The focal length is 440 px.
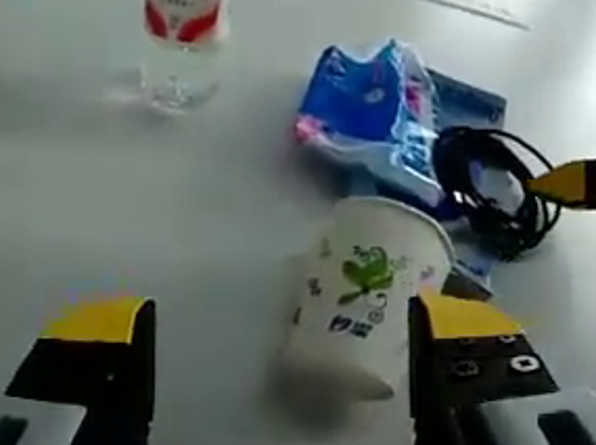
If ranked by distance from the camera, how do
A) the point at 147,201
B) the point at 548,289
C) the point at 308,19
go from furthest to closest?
1. the point at 308,19
2. the point at 548,289
3. the point at 147,201

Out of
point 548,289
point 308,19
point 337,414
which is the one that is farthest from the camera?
point 308,19

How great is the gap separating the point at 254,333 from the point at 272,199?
0.288 ft

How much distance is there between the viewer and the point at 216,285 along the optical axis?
0.23 metres

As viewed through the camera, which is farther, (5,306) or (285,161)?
(285,161)

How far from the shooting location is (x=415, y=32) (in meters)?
0.46

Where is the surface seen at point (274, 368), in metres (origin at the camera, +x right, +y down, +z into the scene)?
(-0.011, 0.073, 0.210)

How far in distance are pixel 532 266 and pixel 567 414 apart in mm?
270

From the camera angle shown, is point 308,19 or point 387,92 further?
point 308,19

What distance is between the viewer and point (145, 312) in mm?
109

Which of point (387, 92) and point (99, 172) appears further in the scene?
point (387, 92)

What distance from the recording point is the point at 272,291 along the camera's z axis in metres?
0.23

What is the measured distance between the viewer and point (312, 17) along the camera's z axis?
16.38 inches

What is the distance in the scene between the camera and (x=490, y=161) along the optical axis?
329mm

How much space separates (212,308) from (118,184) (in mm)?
91

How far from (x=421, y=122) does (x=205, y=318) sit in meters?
0.22

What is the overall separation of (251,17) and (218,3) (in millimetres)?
185

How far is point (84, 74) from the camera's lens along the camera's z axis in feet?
0.93

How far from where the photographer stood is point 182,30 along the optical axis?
0.23 meters

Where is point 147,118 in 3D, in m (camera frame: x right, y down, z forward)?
(-0.101, -0.067, 0.278)

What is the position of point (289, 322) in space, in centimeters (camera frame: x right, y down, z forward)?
(-0.4, 5.3, 22.6)

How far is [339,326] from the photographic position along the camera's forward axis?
0.18 meters

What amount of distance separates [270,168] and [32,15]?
256 millimetres
